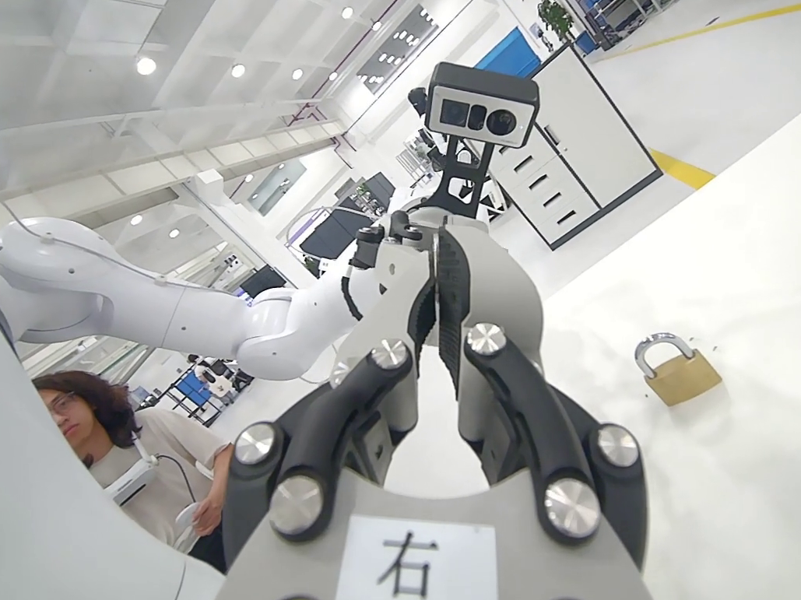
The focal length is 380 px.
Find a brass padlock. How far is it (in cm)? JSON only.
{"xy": [681, 380], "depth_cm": 26.7}
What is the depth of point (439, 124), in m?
0.239
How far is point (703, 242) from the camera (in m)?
0.382
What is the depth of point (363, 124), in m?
5.751
